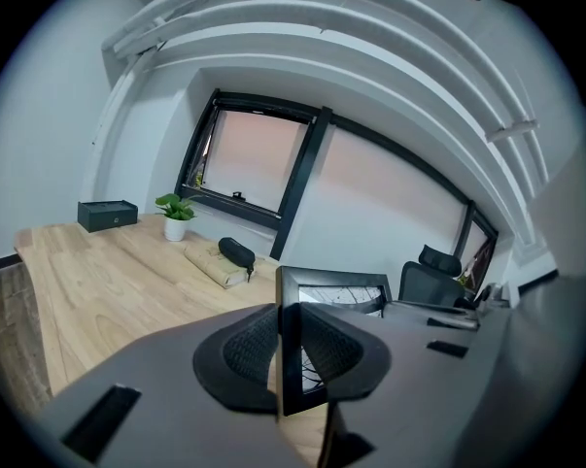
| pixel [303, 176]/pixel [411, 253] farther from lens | Pixel [411, 253]. |
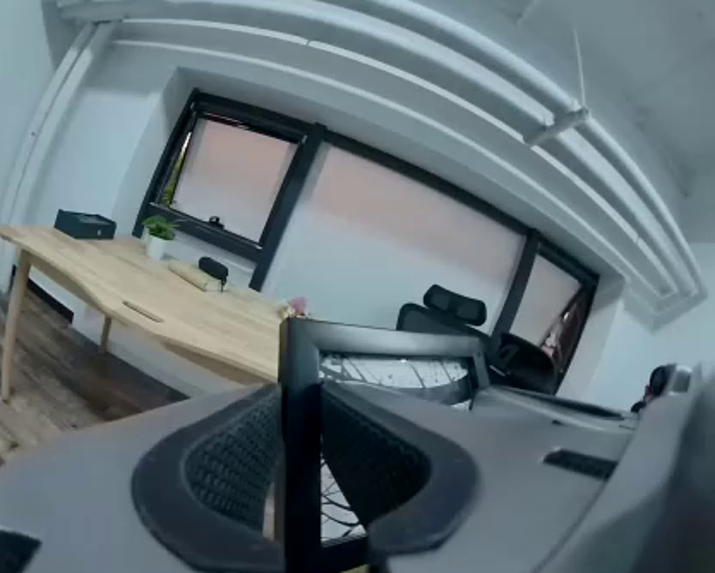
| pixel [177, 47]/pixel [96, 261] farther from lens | Pixel [177, 47]. |
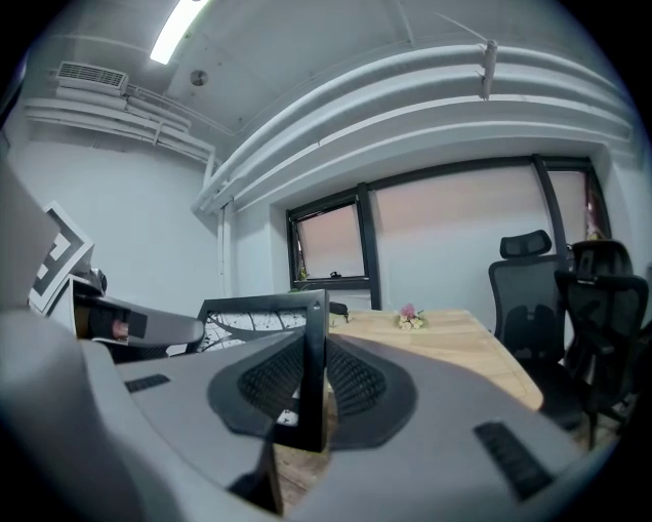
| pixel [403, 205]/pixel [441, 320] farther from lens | Pixel [403, 205]. |
